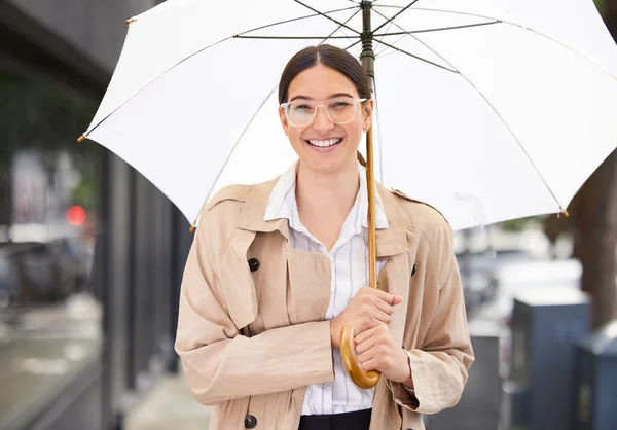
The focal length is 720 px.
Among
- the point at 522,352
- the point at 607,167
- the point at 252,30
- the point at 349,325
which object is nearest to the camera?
the point at 349,325

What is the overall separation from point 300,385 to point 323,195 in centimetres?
52

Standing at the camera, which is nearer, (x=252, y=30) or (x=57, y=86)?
(x=252, y=30)

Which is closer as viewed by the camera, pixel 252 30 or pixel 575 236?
pixel 252 30

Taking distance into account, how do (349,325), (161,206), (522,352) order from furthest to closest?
(161,206)
(522,352)
(349,325)

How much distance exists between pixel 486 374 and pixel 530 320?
1096 millimetres

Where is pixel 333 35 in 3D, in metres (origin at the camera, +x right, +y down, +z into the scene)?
(0.08, -0.56, 2.26)

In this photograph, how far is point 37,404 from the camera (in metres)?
4.67

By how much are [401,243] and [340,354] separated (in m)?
0.34

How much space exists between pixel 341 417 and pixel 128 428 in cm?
535

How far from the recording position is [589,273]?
6.55m

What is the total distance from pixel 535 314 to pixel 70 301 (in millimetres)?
3674

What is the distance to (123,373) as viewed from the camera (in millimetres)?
7250

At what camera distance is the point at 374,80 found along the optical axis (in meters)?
2.33

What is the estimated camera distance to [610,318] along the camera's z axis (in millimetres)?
6457

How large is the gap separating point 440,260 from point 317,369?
0.48m

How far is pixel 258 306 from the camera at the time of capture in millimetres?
1910

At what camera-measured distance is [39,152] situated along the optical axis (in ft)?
17.2

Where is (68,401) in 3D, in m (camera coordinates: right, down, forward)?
(-1.72, 1.34, 5.18)

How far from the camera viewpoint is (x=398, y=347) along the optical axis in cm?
182

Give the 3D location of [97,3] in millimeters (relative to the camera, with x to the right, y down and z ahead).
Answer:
(-1437, -1437, 4922)

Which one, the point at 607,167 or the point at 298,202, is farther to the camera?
the point at 607,167

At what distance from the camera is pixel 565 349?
15.9 feet
